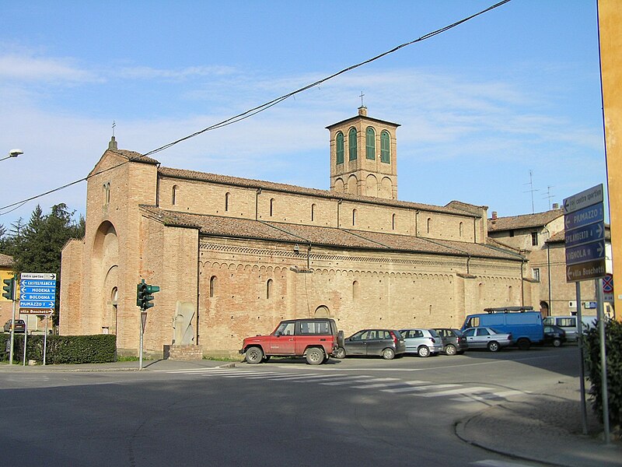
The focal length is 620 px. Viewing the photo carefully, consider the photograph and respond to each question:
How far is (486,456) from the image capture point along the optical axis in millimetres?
9078

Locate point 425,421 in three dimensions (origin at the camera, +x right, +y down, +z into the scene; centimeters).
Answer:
(222, 364, 1202)

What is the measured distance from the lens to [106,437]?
9586mm

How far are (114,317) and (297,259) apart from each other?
10695mm

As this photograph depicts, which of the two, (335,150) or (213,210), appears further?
(335,150)

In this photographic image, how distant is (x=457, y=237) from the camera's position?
49.2m

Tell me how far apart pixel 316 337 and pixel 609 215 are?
49.6 feet

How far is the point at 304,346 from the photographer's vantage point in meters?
26.3

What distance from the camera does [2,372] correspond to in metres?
22.5

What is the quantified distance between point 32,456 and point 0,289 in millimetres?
54510

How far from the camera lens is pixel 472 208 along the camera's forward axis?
2012 inches

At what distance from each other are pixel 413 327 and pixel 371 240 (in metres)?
6.17

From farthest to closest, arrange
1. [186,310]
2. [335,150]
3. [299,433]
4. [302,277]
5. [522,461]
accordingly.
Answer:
1. [335,150]
2. [302,277]
3. [186,310]
4. [299,433]
5. [522,461]

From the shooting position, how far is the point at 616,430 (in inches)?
380

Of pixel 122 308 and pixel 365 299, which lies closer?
pixel 122 308

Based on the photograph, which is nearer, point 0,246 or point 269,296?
point 269,296

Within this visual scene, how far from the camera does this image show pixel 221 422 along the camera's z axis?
11227 millimetres

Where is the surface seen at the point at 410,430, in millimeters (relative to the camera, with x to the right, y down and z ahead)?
(1767, 3485, 10961)

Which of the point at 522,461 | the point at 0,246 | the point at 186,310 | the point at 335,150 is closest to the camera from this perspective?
the point at 522,461

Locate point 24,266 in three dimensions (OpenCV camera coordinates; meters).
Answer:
(-23.77, 2.74, 51.44)

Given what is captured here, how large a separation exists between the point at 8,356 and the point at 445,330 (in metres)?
21.6

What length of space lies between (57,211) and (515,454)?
5728 centimetres

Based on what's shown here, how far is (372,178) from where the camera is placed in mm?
54594
